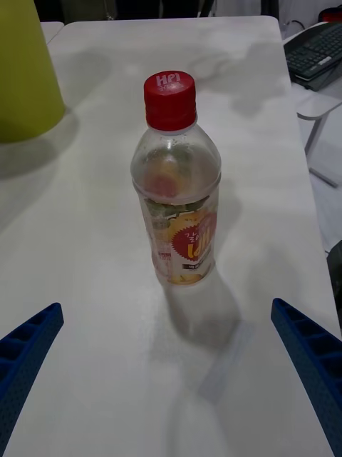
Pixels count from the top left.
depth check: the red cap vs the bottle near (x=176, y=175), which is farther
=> the bottle
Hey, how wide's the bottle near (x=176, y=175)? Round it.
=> 0.06 meters
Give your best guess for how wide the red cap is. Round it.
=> 0.03 meters
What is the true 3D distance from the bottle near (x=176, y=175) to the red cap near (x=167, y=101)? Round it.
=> 0.05 meters
